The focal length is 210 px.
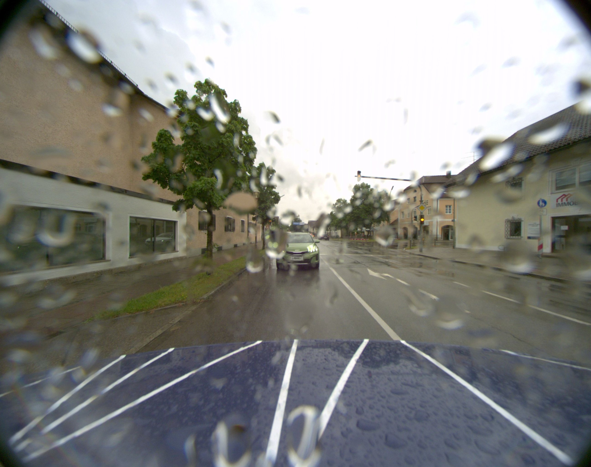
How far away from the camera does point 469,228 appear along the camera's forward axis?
18.3m

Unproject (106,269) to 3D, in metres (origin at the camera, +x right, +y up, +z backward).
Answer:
(-6.31, -1.12, -6.89)

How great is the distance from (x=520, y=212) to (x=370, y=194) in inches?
1368

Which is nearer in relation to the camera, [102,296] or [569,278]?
[102,296]

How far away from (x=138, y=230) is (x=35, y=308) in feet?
24.4

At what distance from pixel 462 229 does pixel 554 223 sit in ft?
22.4

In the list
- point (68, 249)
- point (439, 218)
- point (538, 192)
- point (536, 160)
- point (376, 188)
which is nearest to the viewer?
point (68, 249)

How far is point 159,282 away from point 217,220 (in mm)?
8995

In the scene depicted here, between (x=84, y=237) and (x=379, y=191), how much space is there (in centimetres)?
4744

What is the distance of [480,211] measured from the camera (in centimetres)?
1713

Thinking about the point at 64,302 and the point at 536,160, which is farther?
the point at 536,160

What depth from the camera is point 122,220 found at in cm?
748

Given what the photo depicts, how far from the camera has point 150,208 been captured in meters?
8.81

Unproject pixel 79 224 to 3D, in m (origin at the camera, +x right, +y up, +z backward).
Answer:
(-9.15, 0.50, -8.72)

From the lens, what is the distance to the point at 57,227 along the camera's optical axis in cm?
799

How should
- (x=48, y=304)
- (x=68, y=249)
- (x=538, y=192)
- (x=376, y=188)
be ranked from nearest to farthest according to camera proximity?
(x=48, y=304), (x=68, y=249), (x=538, y=192), (x=376, y=188)

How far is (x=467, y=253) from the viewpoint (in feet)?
51.0

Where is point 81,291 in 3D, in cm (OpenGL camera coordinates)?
(-591, -152, -569)

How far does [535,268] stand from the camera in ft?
30.2

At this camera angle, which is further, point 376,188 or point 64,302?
point 376,188

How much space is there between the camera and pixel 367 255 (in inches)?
589

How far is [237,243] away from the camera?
1983 cm

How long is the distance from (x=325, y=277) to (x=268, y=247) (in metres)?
12.4
